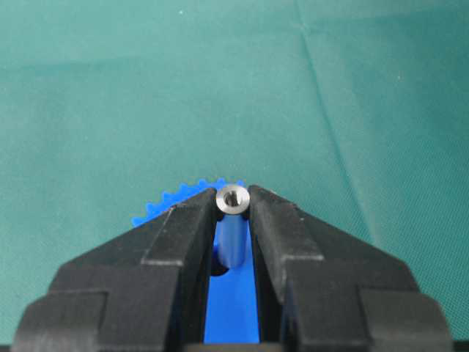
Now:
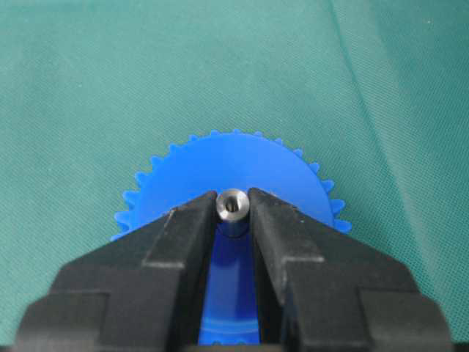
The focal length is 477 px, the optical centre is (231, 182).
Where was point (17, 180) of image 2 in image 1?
[28, 222]
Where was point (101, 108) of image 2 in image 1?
[104, 158]
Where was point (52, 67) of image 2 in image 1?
[61, 121]
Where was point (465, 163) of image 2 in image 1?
[429, 207]
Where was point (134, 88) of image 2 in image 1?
[133, 140]
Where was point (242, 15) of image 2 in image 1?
[230, 73]
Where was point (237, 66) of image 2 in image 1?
[226, 119]
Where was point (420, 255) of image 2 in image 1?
hidden
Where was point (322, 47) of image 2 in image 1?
[302, 101]
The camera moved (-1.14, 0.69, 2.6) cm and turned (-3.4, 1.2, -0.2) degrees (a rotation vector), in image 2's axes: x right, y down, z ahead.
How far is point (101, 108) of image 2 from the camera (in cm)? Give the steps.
In image 1: (104, 158)
Lens distortion: small
Without the rotation = (104, 158) rotated by (3.4, -1.2, 0.2) degrees = (93, 129)
Parallax in y = 129 - 108 = 21 px
Pixels from centre = 129 - 182 = -53 px
Depth = (focal length · move down - pixels from centre · move ahead) / parallax = (477 · 0.69 - (-53) · 2.6) / 21 = (329.13 - (-137.8)) / 21 = 466.93 / 21 = 22.2 cm
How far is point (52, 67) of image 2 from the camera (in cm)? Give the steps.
In image 1: (61, 121)
Lens distortion: small
Without the rotation = (61, 121) rotated by (3.4, -1.2, 0.2) degrees = (48, 91)
Parallax in y = 91 - 67 = 24 px
Pixels from centre = 91 - 182 = -91 px
Depth = (focal length · move down - pixels from centre · move ahead) / parallax = (477 · 0.69 - (-91) · 2.6) / 24 = (329.13 - (-236.6)) / 24 = 565.73 / 24 = 23.6 cm
